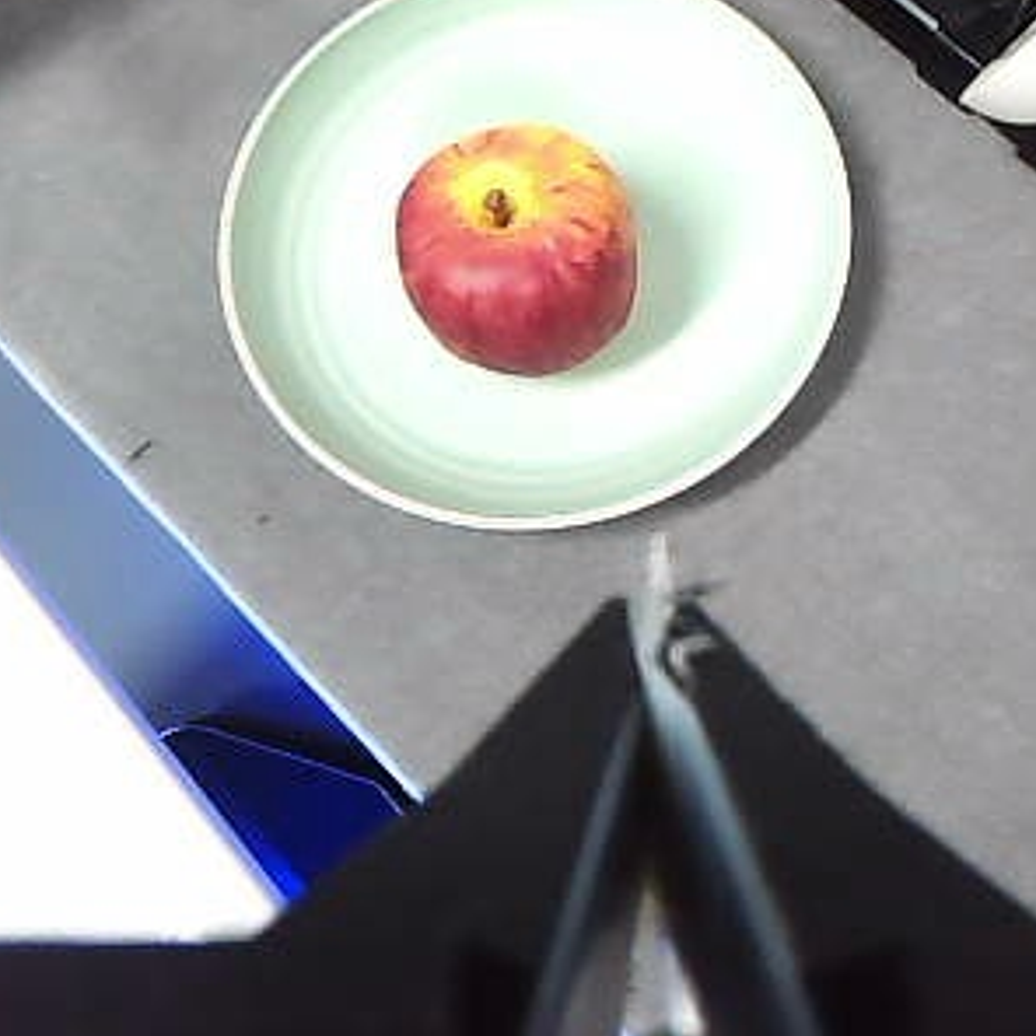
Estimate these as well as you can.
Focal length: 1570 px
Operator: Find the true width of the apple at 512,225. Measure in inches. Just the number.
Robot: 2.7
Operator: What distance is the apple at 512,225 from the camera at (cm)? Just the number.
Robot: 45.0
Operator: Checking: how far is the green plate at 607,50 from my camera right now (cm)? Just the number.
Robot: 53.6
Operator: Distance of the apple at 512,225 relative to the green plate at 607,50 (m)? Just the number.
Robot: 0.111
